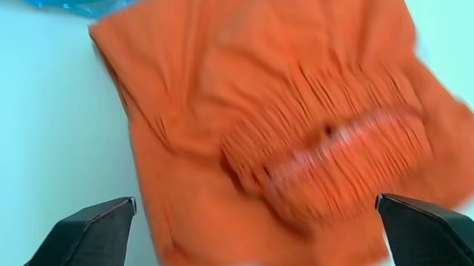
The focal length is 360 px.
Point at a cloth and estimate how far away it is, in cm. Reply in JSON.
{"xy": [283, 104], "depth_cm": 17.5}
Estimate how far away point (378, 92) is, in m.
0.19
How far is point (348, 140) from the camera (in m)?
0.17
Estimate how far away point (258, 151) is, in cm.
17.1
